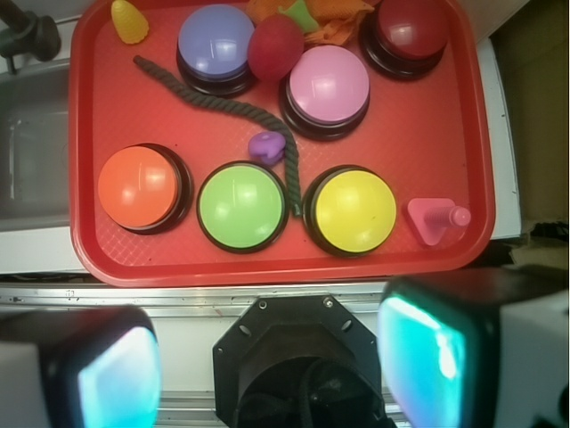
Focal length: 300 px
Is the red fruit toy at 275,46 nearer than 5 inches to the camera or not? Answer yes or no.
no
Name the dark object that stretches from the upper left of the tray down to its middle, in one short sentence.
It is a piece of dark green rope.
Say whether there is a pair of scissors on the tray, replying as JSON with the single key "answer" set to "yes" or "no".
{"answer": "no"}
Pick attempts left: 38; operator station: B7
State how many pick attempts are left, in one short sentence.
There are 38 pick attempts left.
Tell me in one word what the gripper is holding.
Nothing
